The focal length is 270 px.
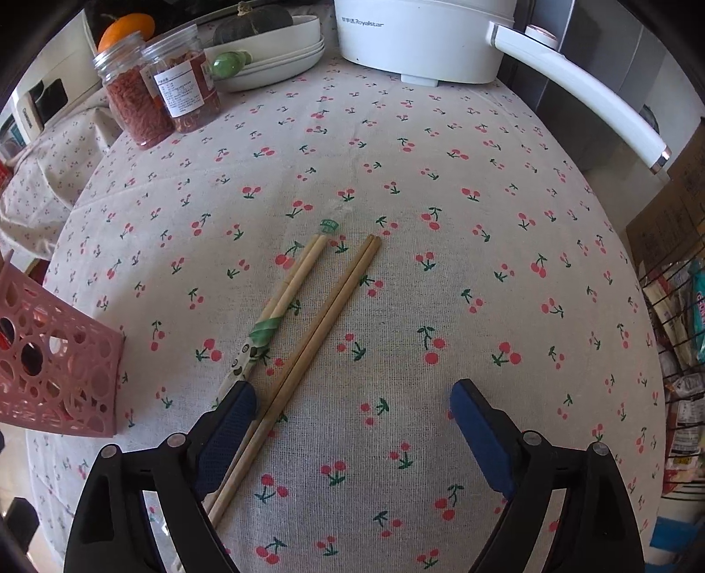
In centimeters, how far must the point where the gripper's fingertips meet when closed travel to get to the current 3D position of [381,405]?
2.0

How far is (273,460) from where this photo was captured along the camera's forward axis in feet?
0.342

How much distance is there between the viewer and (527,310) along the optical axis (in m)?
0.128

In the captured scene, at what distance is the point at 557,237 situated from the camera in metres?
0.147

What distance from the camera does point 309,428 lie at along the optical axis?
11.0cm

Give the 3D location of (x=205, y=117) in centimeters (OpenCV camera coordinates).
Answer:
(-15.4, -19.9, 19.5)

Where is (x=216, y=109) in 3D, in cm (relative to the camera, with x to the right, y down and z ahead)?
(-14.6, -21.3, 20.0)

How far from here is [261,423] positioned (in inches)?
4.26

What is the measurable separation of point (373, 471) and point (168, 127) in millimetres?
355

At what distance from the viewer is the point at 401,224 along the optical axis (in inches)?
5.86

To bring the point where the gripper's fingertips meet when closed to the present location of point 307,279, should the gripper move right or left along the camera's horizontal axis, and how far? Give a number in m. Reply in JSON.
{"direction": "left", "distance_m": 0.025}

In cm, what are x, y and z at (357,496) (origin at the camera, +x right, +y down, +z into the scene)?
(0.1, 8.1, 9.8)

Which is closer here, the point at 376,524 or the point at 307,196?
the point at 376,524

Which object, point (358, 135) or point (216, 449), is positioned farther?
point (358, 135)

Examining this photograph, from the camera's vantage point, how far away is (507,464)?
6.1cm

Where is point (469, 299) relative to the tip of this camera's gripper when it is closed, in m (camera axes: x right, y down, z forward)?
(0.058, -0.042, 0.002)

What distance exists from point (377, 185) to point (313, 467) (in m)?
0.163

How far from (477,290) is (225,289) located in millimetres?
135

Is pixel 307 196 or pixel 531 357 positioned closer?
pixel 531 357

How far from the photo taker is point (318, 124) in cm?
18.8

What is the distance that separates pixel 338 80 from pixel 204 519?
14.00 inches

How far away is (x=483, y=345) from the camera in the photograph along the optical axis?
0.122 meters

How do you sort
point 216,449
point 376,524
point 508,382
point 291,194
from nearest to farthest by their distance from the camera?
point 216,449, point 376,524, point 508,382, point 291,194

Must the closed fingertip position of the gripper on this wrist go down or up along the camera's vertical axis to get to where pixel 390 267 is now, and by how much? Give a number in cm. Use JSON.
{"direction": "up", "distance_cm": 5.9}

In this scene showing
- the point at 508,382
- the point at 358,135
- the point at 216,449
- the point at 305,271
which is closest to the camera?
the point at 216,449

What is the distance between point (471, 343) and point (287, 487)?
10.9 centimetres

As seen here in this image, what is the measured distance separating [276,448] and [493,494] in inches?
4.12
